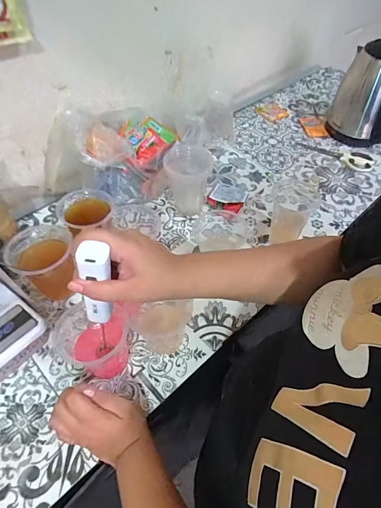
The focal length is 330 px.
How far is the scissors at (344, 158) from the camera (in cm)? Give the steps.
Edge pixels: (298, 142), (374, 166)
Actual size parallel to the image plane ≈ 20.8 cm
Apparent size = sqrt((374 - 298)^2 + (166 - 142)^2) = 80 px
Depth = focal length * actual size / apparent size = 330 * 20.8 / 80 = 85.8 cm
